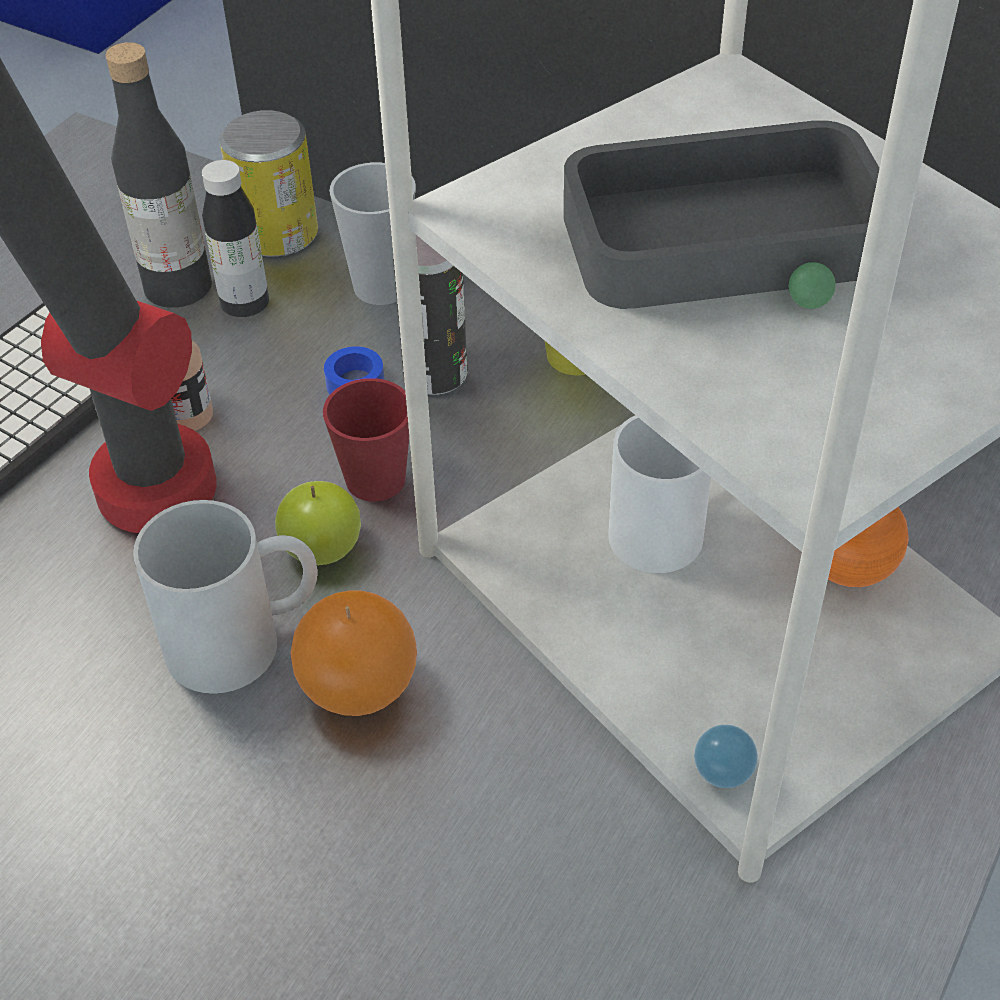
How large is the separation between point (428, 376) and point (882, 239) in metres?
0.678

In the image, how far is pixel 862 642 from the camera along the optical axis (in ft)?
3.424

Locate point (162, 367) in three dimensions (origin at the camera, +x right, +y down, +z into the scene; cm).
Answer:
(-23.4, -9.2, 104.7)

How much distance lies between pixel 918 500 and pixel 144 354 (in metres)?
0.582

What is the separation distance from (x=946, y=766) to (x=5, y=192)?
689 millimetres

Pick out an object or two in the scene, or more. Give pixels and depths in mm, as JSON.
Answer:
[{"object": "bottle", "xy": [155, 187], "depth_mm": 1222}]

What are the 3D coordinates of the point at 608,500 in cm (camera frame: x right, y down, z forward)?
(8.2, 0.0, 113.7)

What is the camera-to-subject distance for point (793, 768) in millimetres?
977

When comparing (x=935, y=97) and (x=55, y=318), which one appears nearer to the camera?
(x=935, y=97)

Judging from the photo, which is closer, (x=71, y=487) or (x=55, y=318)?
(x=55, y=318)

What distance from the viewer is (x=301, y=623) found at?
1.000 meters

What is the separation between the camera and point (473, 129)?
5.301ft

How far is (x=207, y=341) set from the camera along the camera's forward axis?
50.58 inches

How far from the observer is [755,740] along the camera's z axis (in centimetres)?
99.2

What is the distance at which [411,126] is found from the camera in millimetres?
1660

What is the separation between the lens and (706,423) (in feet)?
2.510

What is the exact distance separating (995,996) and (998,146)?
0.948m

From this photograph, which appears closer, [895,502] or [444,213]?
[895,502]
